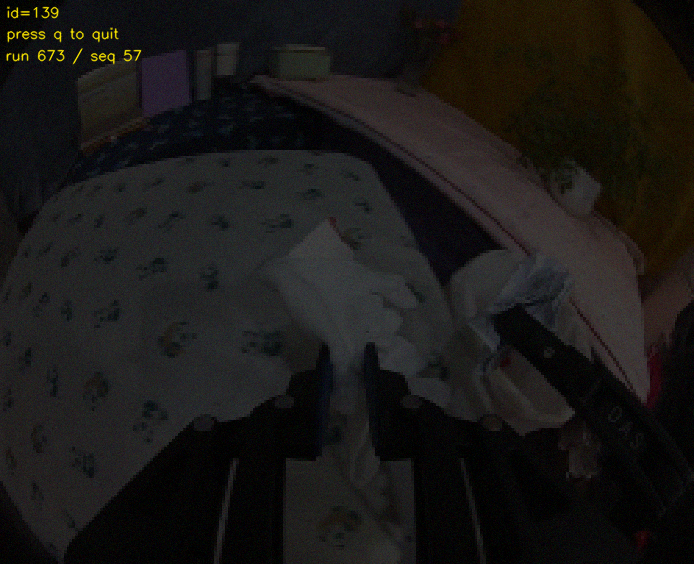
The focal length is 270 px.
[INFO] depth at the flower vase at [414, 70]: 799 millimeters
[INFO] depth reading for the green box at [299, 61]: 616 millimeters
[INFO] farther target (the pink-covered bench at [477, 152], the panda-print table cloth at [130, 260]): The pink-covered bench
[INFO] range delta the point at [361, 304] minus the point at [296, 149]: -582 millimeters
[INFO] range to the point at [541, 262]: 148 millimeters
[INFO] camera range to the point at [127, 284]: 205 millimeters
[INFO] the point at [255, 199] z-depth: 315 millimeters
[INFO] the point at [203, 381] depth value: 177 millimeters
